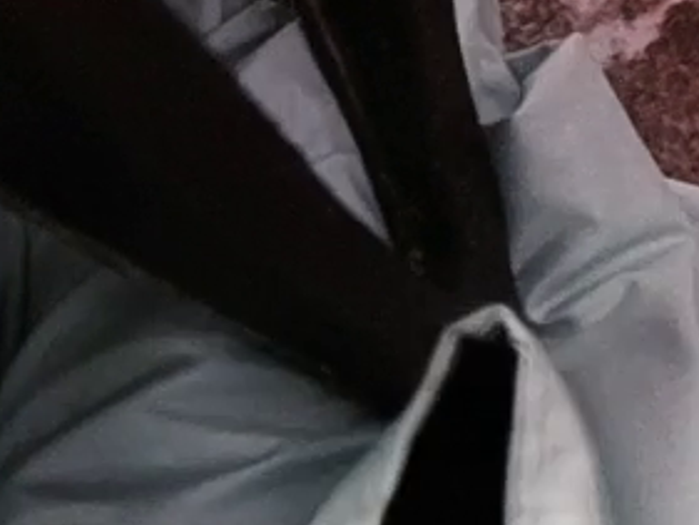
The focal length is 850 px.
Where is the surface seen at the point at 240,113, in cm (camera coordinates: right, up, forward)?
(-0.7, 1.0, 5.7)

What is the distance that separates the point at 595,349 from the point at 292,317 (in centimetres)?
3.8

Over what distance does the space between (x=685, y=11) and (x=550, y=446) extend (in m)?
0.065

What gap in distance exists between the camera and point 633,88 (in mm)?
108

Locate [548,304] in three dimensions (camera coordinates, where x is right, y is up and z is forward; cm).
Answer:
(2.2, -0.4, 9.3)

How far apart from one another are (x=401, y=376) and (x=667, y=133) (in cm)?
5.3

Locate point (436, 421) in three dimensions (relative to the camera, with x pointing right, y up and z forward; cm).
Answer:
(0.8, -1.5, 8.0)

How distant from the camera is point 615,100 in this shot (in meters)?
0.103

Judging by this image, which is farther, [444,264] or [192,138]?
[444,264]

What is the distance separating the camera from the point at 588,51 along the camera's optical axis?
112 millimetres

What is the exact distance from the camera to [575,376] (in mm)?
87

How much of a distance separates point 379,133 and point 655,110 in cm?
4.4

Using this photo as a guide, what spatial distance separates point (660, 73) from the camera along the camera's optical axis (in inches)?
4.18

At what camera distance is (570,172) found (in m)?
0.098

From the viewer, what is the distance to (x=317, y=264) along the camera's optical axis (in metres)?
0.065

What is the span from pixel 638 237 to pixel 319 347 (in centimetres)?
4.3

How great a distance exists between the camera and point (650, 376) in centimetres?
8.5

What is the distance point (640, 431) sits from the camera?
8.2 centimetres

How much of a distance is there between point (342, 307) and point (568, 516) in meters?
0.029

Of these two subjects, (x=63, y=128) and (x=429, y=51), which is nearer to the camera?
(x=63, y=128)

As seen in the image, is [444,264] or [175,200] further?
[444,264]
